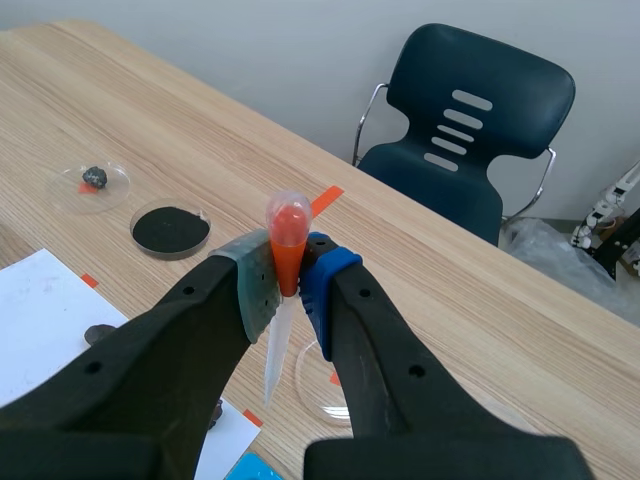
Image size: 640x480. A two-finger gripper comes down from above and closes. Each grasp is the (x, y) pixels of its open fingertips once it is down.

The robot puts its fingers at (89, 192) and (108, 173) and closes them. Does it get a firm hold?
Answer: Yes

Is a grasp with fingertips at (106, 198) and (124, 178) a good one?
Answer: No

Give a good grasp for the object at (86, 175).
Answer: [[80, 196], [111, 168]]

